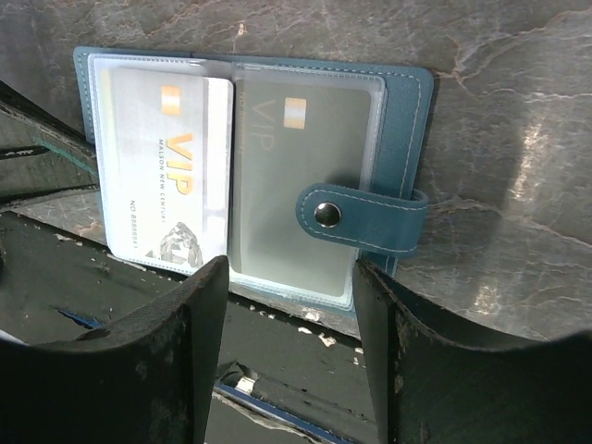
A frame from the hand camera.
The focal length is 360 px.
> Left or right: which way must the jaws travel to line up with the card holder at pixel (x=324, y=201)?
Right.
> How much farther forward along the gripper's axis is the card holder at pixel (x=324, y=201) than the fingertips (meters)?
Around 0.008 m.
